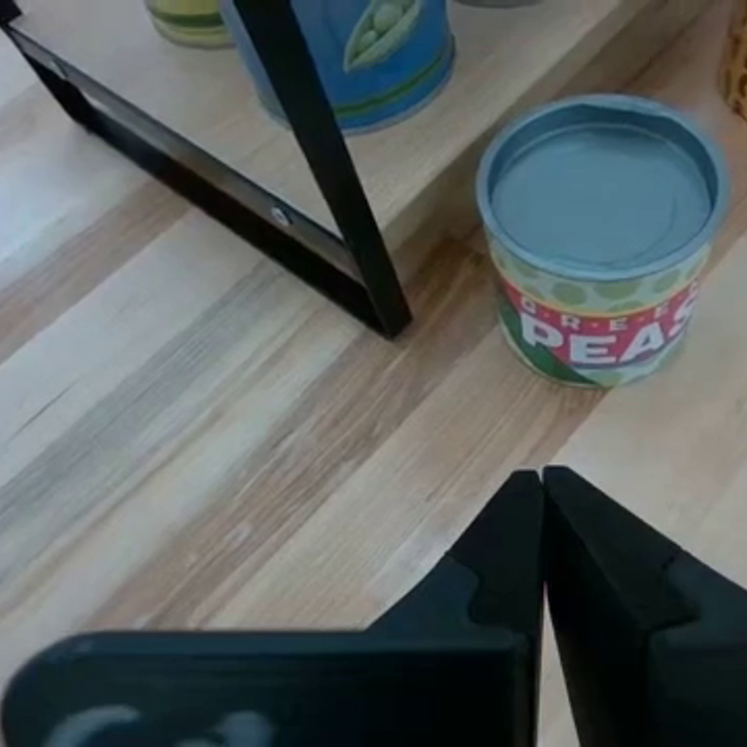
Estimate the can at pixel 600,187's real width, not how big it looks in the image. In millimetres, please. Answer in a sentence. -> The estimated width of the can at pixel 600,187 is 58 mm.
Could you tell me how long the can at pixel 600,187 is in the real world? In millimetres, please. Answer in a sentence. -> The estimate for the length of the can at pixel 600,187 is 82 mm.
Report the depth value at the can at pixel 600,187. In millimetres, please. Answer in a sentence. -> Looking through the camera, the can at pixel 600,187 is about 180 mm away.
